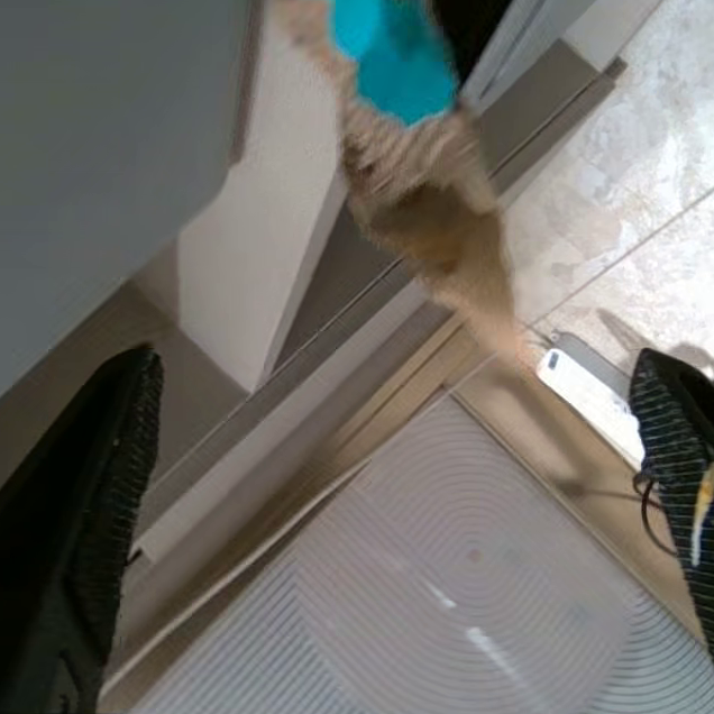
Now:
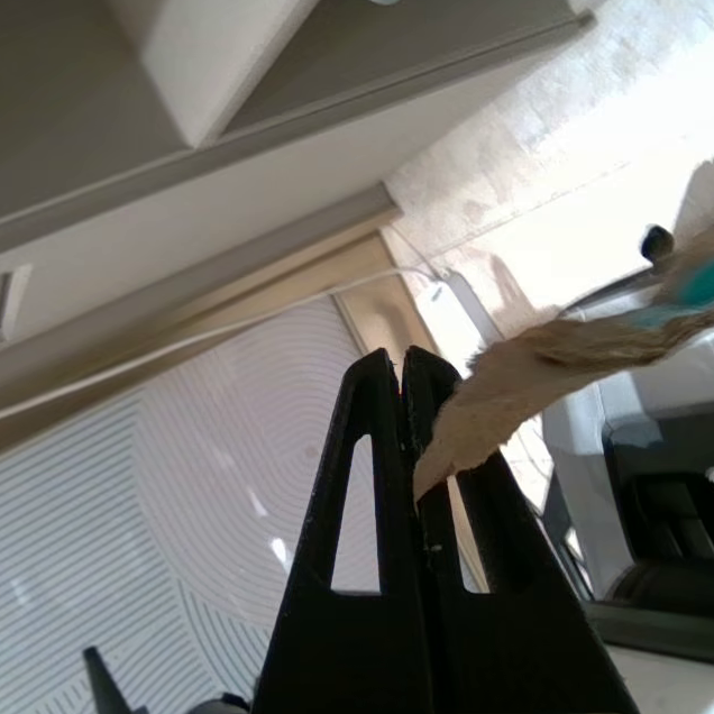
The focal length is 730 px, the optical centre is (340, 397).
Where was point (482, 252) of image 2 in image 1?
[585, 308]
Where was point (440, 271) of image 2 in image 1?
[549, 335]
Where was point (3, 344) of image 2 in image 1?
[154, 560]
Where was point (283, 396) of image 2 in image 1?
[430, 507]
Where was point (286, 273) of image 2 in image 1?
[395, 388]
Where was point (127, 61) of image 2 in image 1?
[168, 330]
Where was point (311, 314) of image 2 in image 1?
[433, 415]
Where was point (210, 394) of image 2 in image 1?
[358, 529]
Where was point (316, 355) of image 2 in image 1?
[450, 454]
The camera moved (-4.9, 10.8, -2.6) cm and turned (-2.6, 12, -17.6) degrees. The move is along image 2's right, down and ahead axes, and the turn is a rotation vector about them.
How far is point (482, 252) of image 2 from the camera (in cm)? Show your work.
Match in image 1: (585, 308)
Lens distortion: small
Without the rotation = (585, 308) rotated by (2.6, -12, 17.6) degrees = (446, 332)
Parallax in y = 332 − 252 = 80 px
Pixels from centre = 332 − 397 = -65 px
Depth = (focal length × move down − pixels from centre × move ahead) ÷ parallax = (730 × 10.8 − (-65) × (-2.6)) ÷ 80 = (7884 − 169) ÷ 80 = 7715 ÷ 80 = 96.4 cm
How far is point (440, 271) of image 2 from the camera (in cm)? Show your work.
Match in image 1: (549, 335)
Lens distortion: small
Without the rotation = (549, 335) rotated by (2.6, -12, 17.6) degrees = (407, 346)
Parallax in y = 346 − 271 = 75 px
Pixels from centre = 346 − 397 = -51 px
Depth = (focal length × move down − pixels from centre × move ahead) ÷ parallax = (730 × 10.8 − (-51) × (-2.6)) ÷ 75 = (7884 − 132.6) ÷ 75 = 7751.4 ÷ 75 = 103.4 cm
